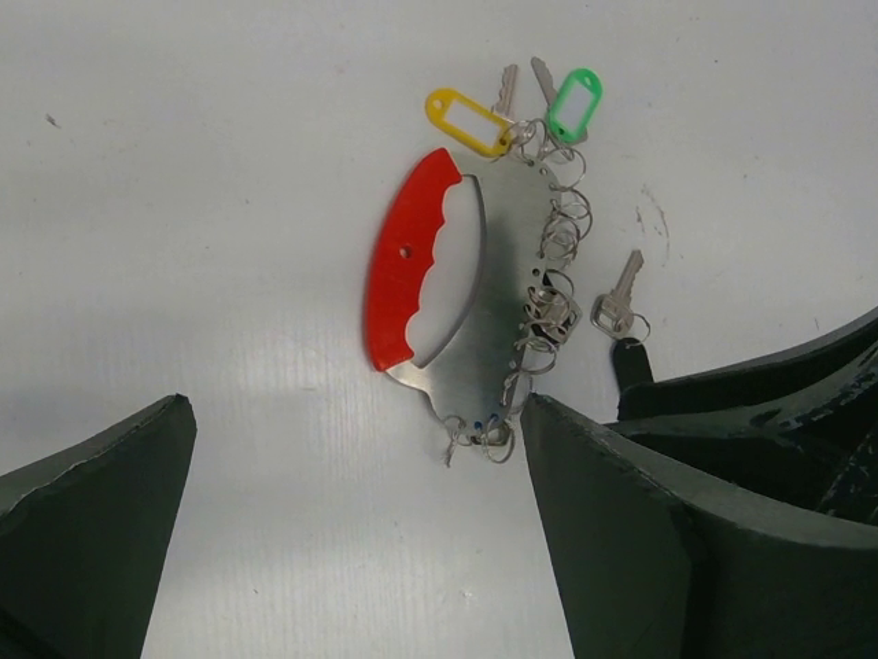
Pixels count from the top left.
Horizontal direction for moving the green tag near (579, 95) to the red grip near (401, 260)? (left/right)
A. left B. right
A

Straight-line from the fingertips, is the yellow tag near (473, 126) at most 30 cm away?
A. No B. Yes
B

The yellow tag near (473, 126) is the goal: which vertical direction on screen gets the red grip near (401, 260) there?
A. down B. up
B

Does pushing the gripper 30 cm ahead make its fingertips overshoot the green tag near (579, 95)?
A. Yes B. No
A

